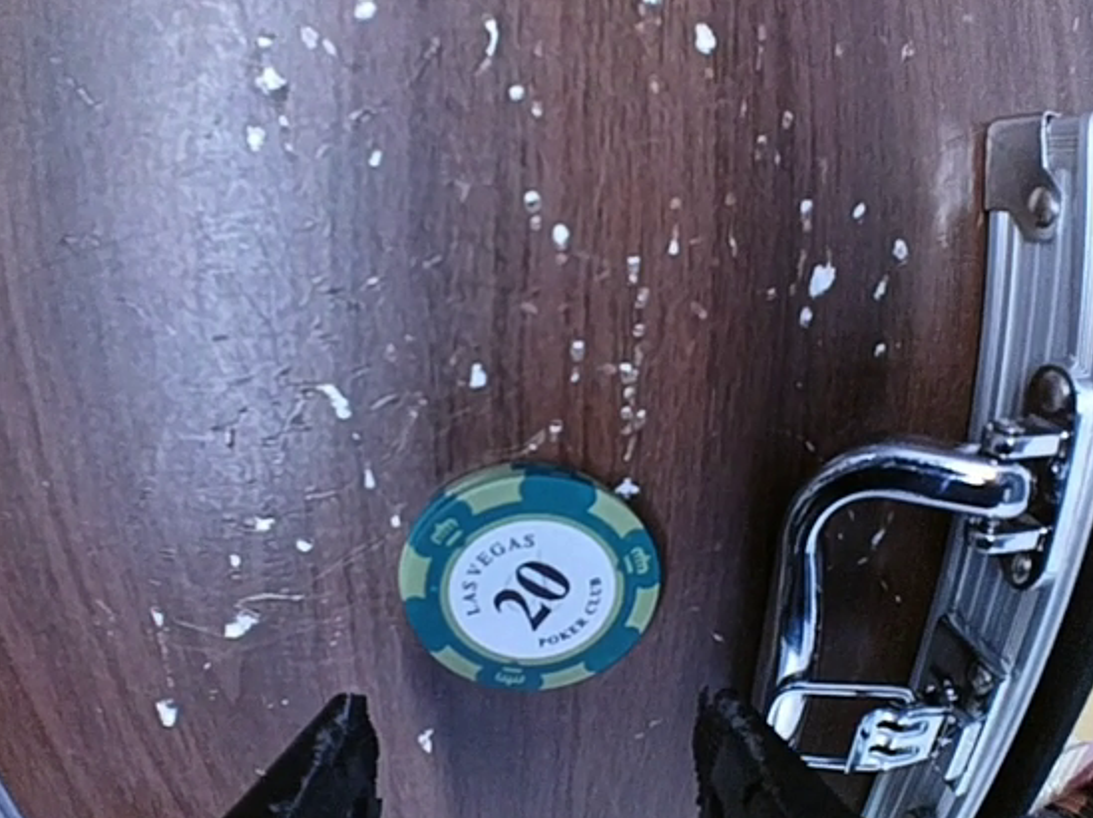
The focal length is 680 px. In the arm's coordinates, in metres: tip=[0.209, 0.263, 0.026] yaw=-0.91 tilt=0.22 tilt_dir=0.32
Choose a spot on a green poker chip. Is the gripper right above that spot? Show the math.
Green poker chip: at (528, 570)
Spot straight below the gripper: (533, 682)
Error right in the image ≈ 0.000 m
Error up in the image ≈ 0.021 m
Image right, in the arm's axes = (cos(yaw), sin(yaw)) = (cos(-0.91), sin(-0.91)) = (0.614, -0.790)
Image up, in the arm's axes = (-sin(yaw), cos(yaw)) = (0.790, 0.614)
Move = error right × image right + error up × image up = 0.000 × (0.614, -0.790) + 0.021 × (0.790, 0.614) = (0.017, 0.013) m
New position = tip + move = (0.209, 0.263) + (0.017, 0.013) = (0.226, 0.276) m
Length of the move = √(0.017² + 0.013²) = 0.021 m
Lined up (within 0.02 m)? 0.021 ≥ 0.02, so no
